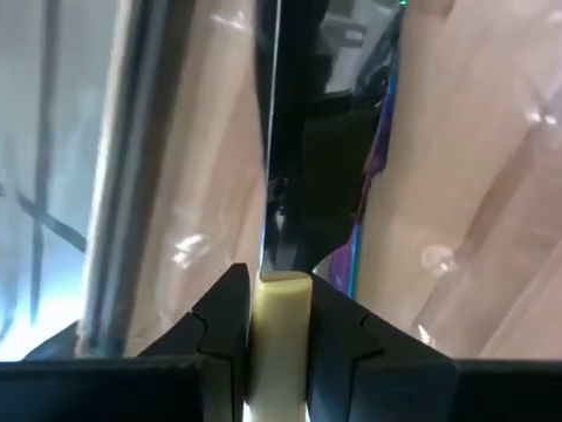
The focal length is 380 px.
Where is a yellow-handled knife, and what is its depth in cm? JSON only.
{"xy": [278, 341], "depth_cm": 7.8}
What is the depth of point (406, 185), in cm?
14.0
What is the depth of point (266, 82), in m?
0.152
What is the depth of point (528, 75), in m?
0.116
